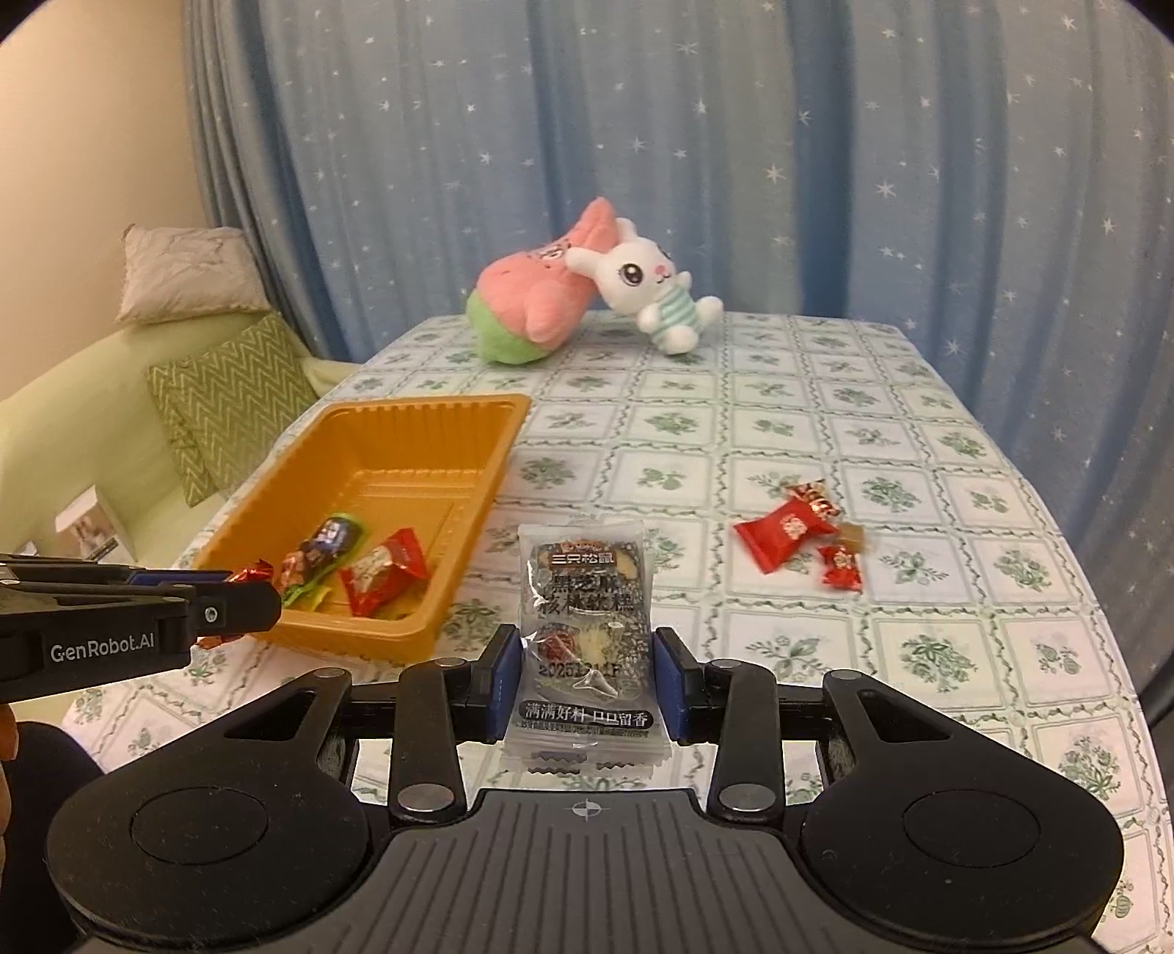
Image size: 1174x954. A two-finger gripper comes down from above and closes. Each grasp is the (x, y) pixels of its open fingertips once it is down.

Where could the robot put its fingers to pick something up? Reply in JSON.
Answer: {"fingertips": [[808, 569], [865, 569]]}

